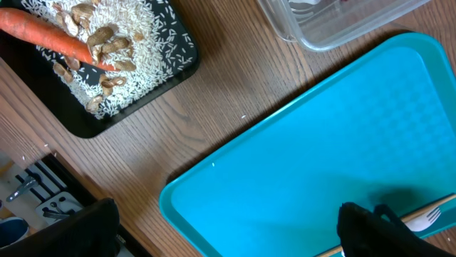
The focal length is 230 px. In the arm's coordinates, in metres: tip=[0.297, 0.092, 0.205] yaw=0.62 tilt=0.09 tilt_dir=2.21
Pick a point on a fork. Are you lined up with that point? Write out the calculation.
Fork: at (422, 222)
Going straight down, the gripper lands at: (229, 95)
Error right in the picture ≈ 0.296 m
Error up in the picture ≈ -0.186 m
Picture right, in the arm's axes = (cos(yaw), sin(yaw)) = (cos(0.62), sin(0.62)) = (0.814, 0.581)
Picture up, in the arm's axes = (-sin(yaw), cos(yaw)) = (-0.581, 0.814)
Move = error right · picture right + error up · picture up = 0.296 · (0.814, 0.581) + (-0.186) · (-0.581, 0.814) = (0.349, 0.021) m
Goal = tip + move = (0.297, 0.092) + (0.349, 0.021) = (0.646, 0.113) m
Distance to move = √(0.349² + 0.021²) = 0.350 m
Lined up (within 0.02 m)? 0.350 ≥ 0.02, so no
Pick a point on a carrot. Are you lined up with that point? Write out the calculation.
Carrot: at (26, 27)
Going straight down, the gripper lands at: (229, 95)
Error right in the picture ≈ -0.219 m
Error up in the picture ≈ 0.077 m
Picture right, in the arm's axes = (cos(yaw), sin(yaw)) = (cos(0.62), sin(0.62)) = (0.814, 0.581)
Picture up, in the arm's axes = (-sin(yaw), cos(yaw)) = (-0.581, 0.814)
Move = error right · picture right + error up · picture up = -0.219 · (0.814, 0.581) + 0.077 · (-0.581, 0.814) = (-0.223, -0.065) m
Goal = tip + move = (0.297, 0.092) + (-0.223, -0.065) = (0.074, 0.027) m
Distance to move = √((-0.223)² + (-0.065)²) = 0.232 m
Lined up (within 0.02 m)? 0.232 ≥ 0.02, so no
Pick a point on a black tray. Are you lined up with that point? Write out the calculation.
Black tray: at (19, 53)
Going straight down, the gripper lands at: (229, 95)
Error right in the picture ≈ -0.251 m
Error up in the picture ≈ 0.050 m
Picture right, in the arm's axes = (cos(yaw), sin(yaw)) = (cos(0.62), sin(0.62)) = (0.814, 0.581)
Picture up, in the arm's axes = (-sin(yaw), cos(yaw)) = (-0.581, 0.814)
Move = error right · picture right + error up · picture up = -0.251 · (0.814, 0.581) + 0.050 · (-0.581, 0.814) = (-0.233, -0.105) m
Goal = tip + move = (0.297, 0.092) + (-0.233, -0.105) = (0.064, -0.013) m
Distance to move = √((-0.233)² + (-0.105)²) = 0.256 m
Lined up (within 0.02 m)? 0.256 ≥ 0.02, so no
